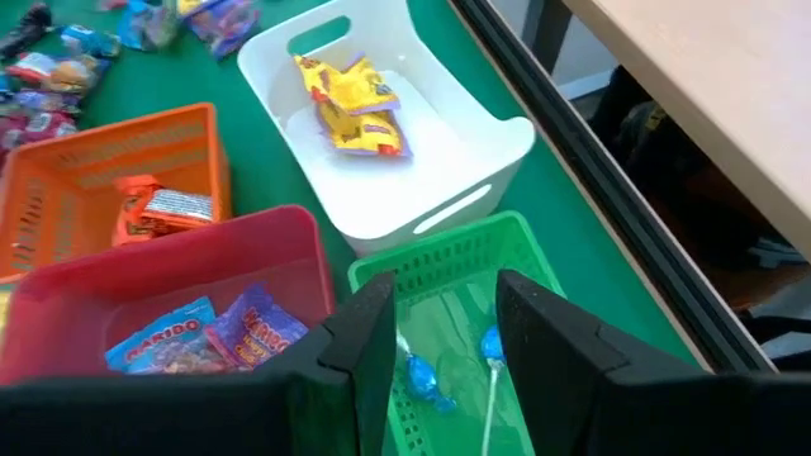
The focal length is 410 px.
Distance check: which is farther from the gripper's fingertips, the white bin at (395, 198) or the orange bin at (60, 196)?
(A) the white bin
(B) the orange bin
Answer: B
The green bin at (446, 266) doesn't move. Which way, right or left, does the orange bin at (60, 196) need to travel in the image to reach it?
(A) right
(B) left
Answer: A
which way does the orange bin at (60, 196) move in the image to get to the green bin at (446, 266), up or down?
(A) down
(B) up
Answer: A
